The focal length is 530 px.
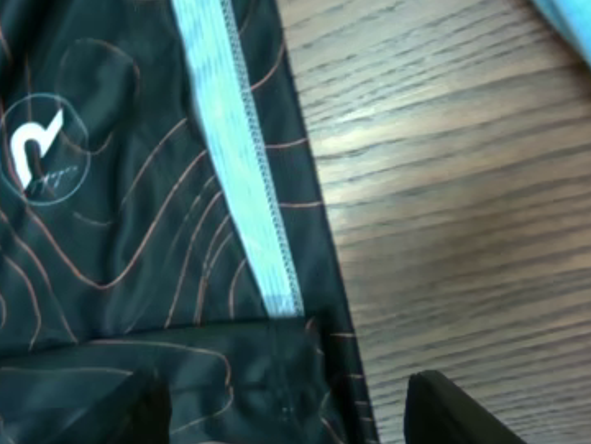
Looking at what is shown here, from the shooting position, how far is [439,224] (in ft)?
0.606

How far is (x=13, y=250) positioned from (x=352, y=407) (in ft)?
0.498

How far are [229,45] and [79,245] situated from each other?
0.100 m

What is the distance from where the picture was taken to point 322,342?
0.200 m

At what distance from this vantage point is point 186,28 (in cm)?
19.3

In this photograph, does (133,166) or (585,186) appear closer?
(585,186)

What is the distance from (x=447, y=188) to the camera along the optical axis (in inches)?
7.18

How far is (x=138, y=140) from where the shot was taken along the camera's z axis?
0.666ft

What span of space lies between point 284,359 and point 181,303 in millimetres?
46

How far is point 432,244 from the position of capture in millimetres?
186

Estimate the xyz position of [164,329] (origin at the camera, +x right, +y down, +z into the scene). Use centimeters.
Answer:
(-5.2, 4.2, 21.2)

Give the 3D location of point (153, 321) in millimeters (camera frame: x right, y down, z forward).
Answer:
(-56, 39, 212)

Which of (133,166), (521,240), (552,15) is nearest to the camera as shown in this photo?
(552,15)

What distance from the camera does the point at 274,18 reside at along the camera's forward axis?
18.7 cm

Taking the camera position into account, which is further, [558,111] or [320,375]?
[320,375]

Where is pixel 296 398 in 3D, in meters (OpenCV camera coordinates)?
(0.000, 0.066, 0.202)

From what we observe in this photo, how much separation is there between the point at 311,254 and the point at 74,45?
0.122 metres

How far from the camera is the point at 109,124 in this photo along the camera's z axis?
204 millimetres

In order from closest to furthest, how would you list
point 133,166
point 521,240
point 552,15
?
point 552,15
point 521,240
point 133,166

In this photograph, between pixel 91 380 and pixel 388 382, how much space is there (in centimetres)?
12.1

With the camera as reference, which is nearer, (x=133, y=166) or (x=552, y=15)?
(x=552, y=15)

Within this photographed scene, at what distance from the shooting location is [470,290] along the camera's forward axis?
186mm

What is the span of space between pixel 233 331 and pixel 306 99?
91 mm
